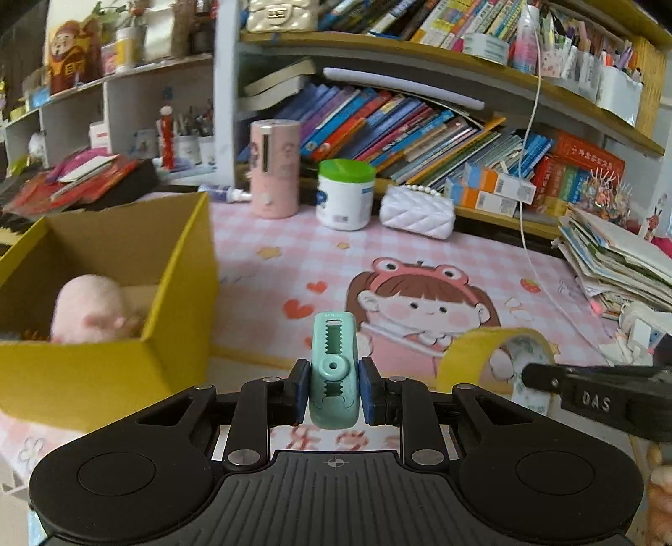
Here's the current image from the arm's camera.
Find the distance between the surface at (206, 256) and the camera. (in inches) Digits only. 11.4
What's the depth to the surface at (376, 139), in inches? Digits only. 22.3
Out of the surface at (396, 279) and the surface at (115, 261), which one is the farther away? surface at (396, 279)
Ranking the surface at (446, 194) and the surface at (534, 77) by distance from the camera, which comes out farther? surface at (446, 194)
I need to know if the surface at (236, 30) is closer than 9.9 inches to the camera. No
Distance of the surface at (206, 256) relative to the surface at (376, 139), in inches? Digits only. 17.2
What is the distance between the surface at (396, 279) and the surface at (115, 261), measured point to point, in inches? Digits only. 14.3
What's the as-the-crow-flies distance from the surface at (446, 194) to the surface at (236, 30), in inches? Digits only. 20.3
